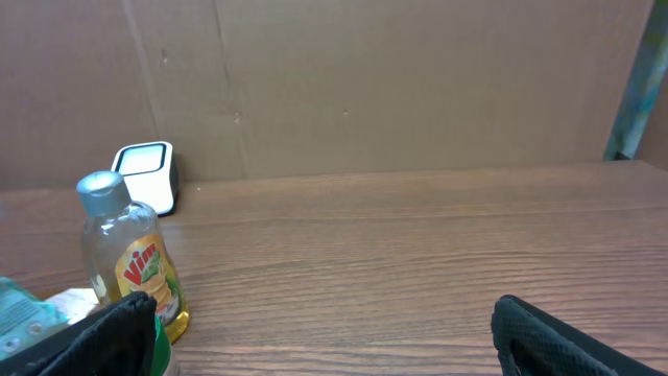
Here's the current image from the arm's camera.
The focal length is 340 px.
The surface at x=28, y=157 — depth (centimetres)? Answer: About 64.0 cm.
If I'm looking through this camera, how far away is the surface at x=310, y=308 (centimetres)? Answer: Maybe 34.0 cm.
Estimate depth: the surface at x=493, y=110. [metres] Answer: I'd say 0.583 m.
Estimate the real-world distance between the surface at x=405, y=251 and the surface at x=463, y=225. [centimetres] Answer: The distance is about 10.4 cm.
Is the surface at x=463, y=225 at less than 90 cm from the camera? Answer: yes
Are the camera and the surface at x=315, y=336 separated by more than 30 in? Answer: no
